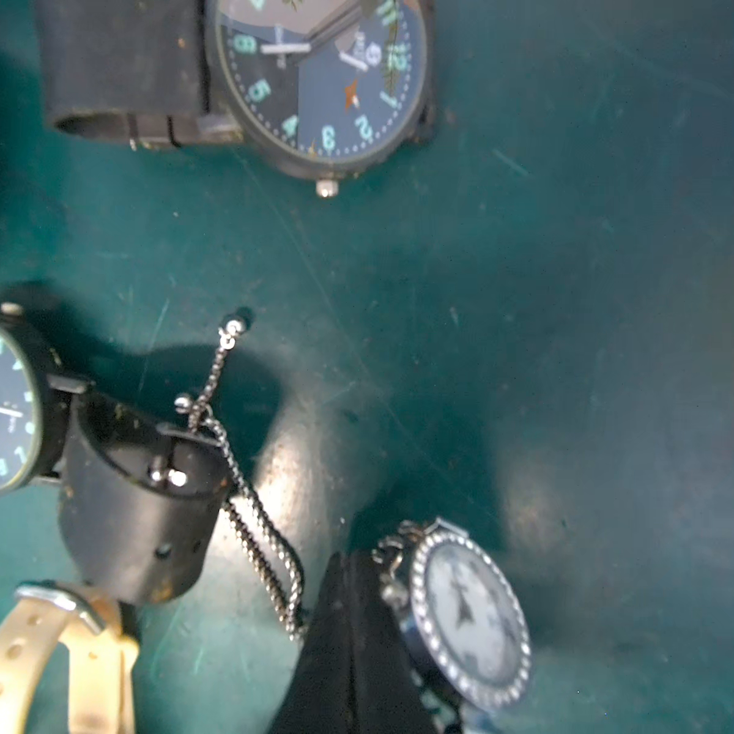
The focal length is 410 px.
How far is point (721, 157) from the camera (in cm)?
8.3
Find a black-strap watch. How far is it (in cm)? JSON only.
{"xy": [301, 77], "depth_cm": 7.3}
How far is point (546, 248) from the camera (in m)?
0.089
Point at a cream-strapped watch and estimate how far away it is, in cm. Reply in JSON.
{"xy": [68, 615], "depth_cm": 9.2}
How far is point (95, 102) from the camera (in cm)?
7.7
